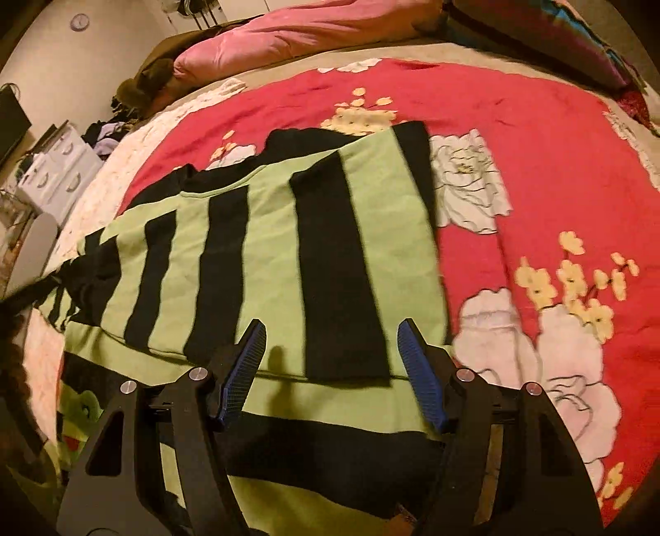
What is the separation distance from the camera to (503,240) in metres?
0.133

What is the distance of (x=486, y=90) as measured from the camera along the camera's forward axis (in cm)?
22.7

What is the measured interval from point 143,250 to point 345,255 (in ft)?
0.686

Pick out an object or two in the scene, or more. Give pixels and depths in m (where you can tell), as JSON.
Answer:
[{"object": "striped garment", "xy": [264, 247], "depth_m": 0.178}, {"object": "red floral bedspread", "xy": [536, 164], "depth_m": 0.158}, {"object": "pink pillow", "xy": [297, 37]}]

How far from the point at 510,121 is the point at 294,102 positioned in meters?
0.271

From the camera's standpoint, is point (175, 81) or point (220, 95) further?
point (175, 81)

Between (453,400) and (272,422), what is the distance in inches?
3.73

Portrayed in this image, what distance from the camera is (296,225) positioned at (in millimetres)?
178

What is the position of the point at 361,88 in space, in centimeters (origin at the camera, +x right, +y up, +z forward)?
(4.3, 23.2, 27.7)

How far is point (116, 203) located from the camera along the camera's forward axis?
13.40 inches

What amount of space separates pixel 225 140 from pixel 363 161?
224 mm

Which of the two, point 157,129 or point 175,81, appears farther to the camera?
point 175,81

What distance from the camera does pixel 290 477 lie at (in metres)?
0.094

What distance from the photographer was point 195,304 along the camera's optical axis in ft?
0.552

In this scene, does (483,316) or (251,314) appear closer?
(483,316)

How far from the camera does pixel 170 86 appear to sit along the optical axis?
0.637m

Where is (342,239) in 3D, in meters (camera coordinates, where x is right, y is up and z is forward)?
(0.008, 0.015, 0.157)

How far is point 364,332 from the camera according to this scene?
125mm
